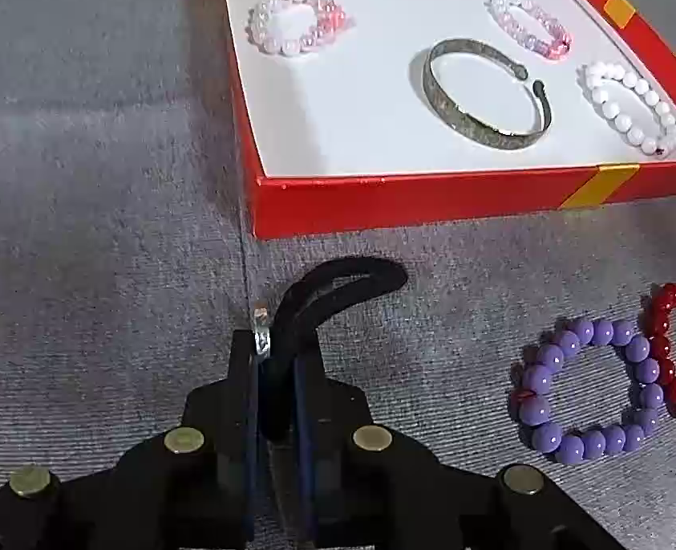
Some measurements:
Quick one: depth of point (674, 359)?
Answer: 16.2 cm
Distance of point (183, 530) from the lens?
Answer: 7.0 cm
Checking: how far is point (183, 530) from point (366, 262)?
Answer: 10.4 cm
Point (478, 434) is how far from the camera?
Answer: 13.7 cm
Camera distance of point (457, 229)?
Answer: 17.0 cm
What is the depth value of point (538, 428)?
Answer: 13.8 cm
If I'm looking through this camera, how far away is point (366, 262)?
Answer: 15.7 cm
